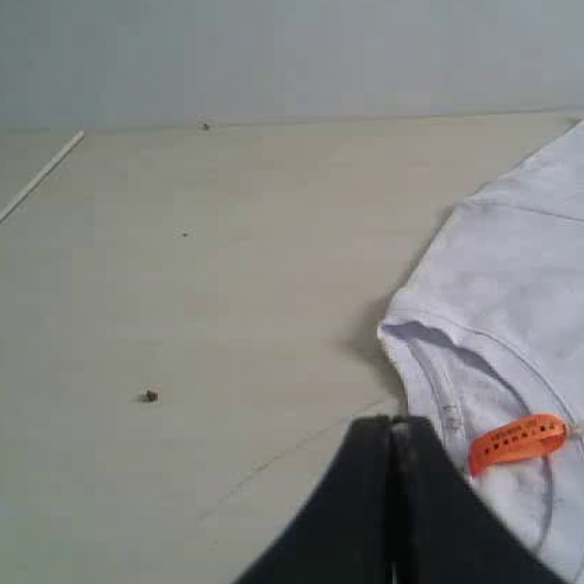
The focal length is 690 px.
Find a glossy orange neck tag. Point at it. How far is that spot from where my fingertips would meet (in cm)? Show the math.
Where the fingertips would meet: at (392, 468), depth ~ 12.0 cm
Glossy orange neck tag: at (535, 435), depth ~ 32.5 cm
Ahead = object depth - fingertip depth = 32.5 - 12.0 = 20.5 cm
Right of the fingertips ~ 7.0 cm
Down from the fingertips ~ 3.9 cm
Total distance = sqrt(ahead**2 + right**2 + down**2) = sqrt(20.5**2 + 7.0**2 + 3.9**2) = 22.0 cm
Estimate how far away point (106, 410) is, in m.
0.374
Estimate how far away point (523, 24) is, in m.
0.630
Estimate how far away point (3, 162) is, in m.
0.649
